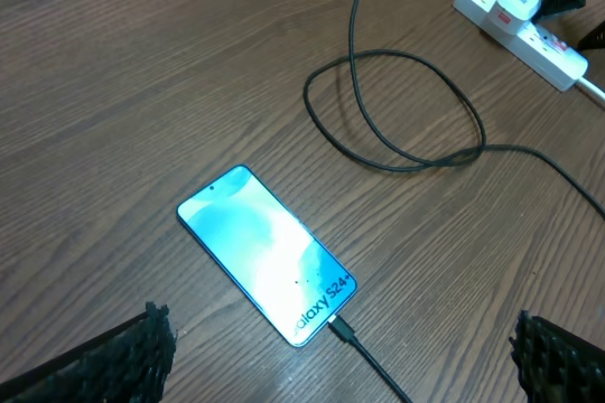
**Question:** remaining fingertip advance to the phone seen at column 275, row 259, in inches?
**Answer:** Around 7 inches forward.

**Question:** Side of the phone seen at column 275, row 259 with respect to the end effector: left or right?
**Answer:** Confirmed: left.

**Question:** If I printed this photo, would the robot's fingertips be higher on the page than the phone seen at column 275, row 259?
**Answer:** No.

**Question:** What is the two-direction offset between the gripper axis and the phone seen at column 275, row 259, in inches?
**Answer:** You'd move 2 inches left and 4 inches down.

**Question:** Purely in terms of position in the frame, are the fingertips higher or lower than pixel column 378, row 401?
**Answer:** The fingertips are higher in the frame.

